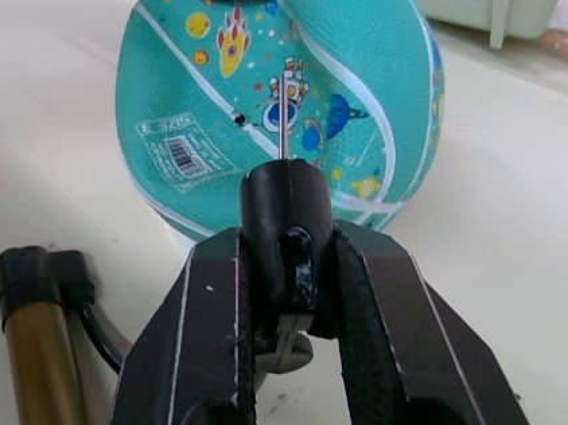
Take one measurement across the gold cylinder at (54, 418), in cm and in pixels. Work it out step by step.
True size ≈ 2.4 cm
Edge pixels: (21, 424), (83, 414)
Size in the image = sqrt((83 - 21)^2 + (424 - 414)^2) = 63 px
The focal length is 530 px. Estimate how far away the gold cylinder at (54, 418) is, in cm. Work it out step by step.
Distance from the camera = focal length * true size / size in the image = 530 * 2.4 / 63 = 20.2 cm
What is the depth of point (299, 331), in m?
0.09
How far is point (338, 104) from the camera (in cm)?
24.2
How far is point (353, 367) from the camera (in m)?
0.08
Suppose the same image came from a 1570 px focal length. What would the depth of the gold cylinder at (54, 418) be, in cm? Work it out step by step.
Distance from the camera = focal length * true size / size in the image = 1570 * 2.4 / 63 = 59.8 cm
